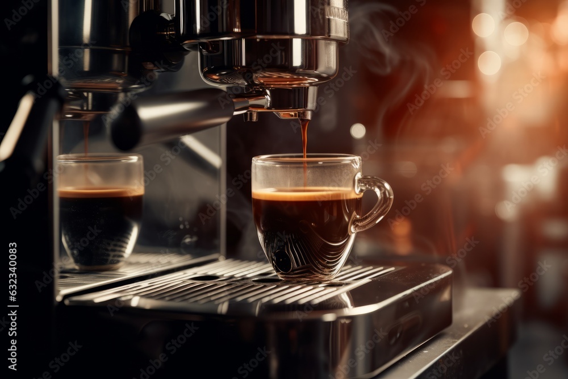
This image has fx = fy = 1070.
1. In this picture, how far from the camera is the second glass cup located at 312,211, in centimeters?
62.6cm
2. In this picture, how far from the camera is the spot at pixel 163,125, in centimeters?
53.9cm
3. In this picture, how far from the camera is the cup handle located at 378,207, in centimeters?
64.3cm
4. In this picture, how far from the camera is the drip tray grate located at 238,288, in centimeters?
61.5cm
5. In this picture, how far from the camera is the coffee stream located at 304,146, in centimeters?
64.8cm
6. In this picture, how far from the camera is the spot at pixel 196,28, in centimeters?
60.9cm
